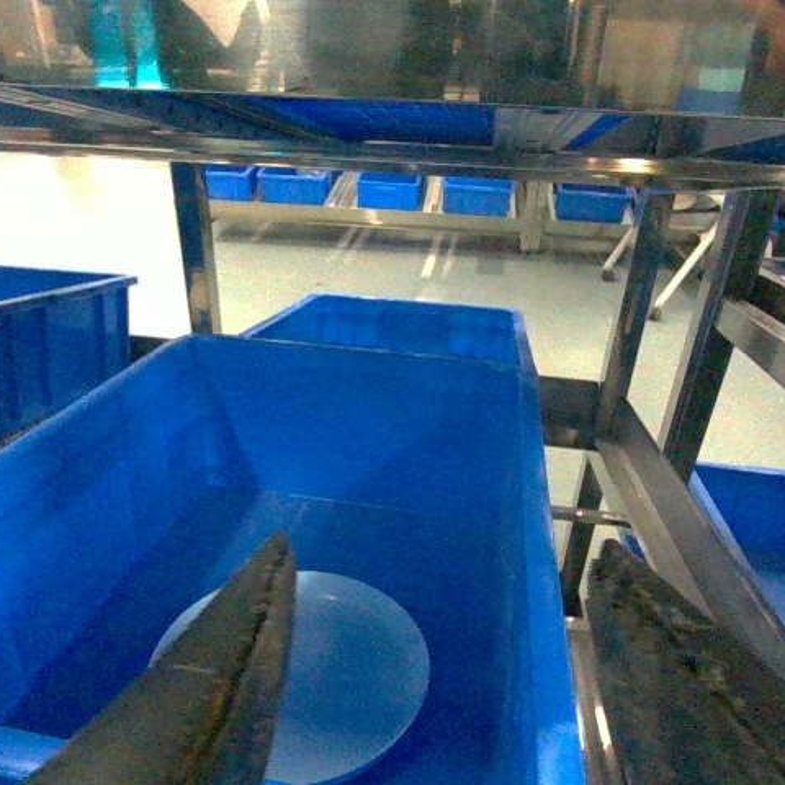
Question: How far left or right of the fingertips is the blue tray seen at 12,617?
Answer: Left by 24.0cm

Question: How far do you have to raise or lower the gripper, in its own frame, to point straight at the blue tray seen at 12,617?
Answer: Down by 24.5cm

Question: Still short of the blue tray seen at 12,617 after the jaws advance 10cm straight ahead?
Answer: Yes

